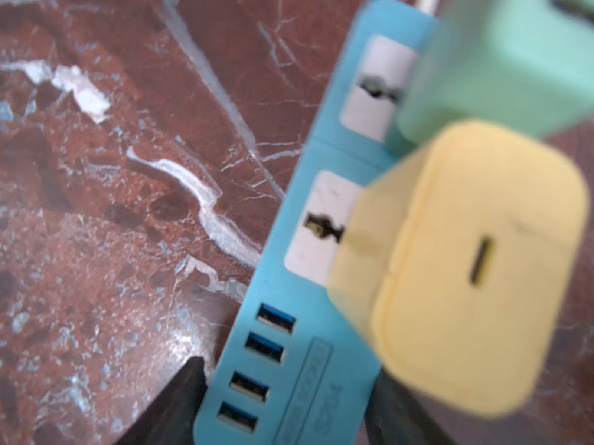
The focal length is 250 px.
**Question:** Which is the more faraway one, the spot at pixel (x=299, y=64) or the spot at pixel (x=351, y=153)?
**Answer:** spot at pixel (x=299, y=64)

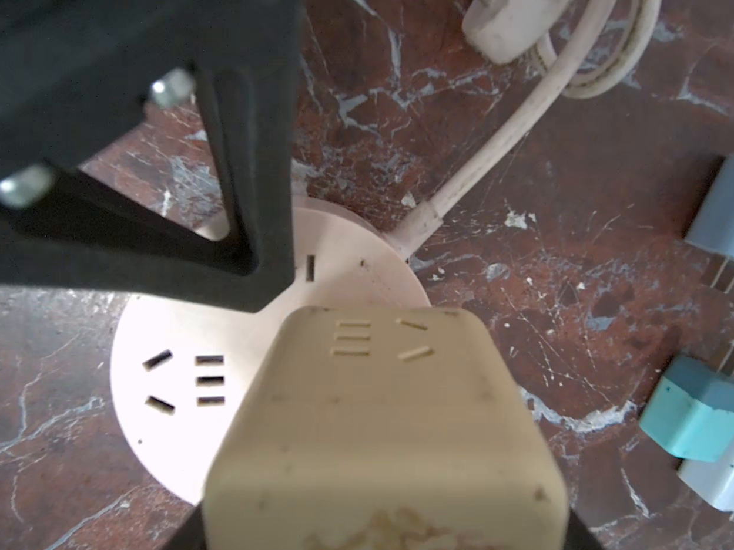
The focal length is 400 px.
**Question:** Which is the more faraway one, the spot at pixel (x=707, y=478) or the spot at pixel (x=526, y=159)?
**Answer:** spot at pixel (x=707, y=478)

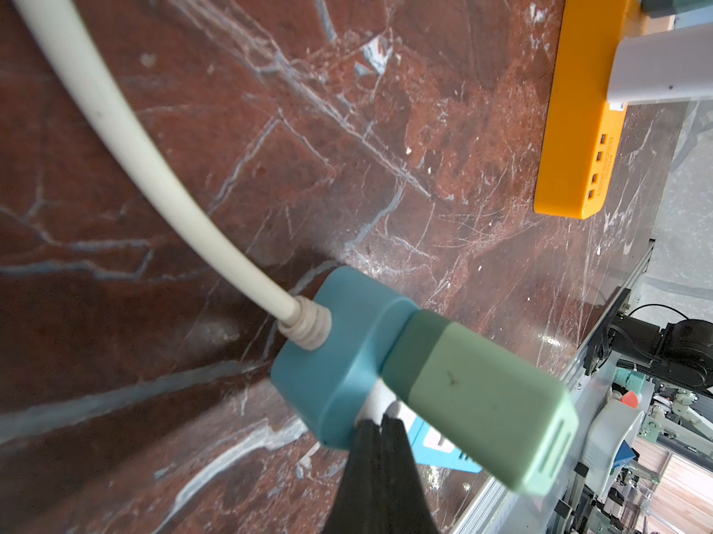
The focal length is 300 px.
**Question:** Which is the more faraway one, the spot at pixel (x=231, y=182) or the spot at pixel (x=623, y=163)?
**Answer:** spot at pixel (x=623, y=163)

